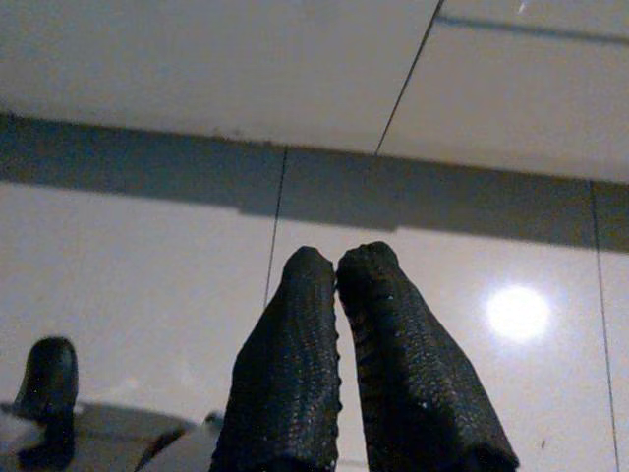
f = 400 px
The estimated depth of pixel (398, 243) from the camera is 26.5 in.
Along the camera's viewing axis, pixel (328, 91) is 20.8 in out.
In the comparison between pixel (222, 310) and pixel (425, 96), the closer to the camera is pixel (425, 96).
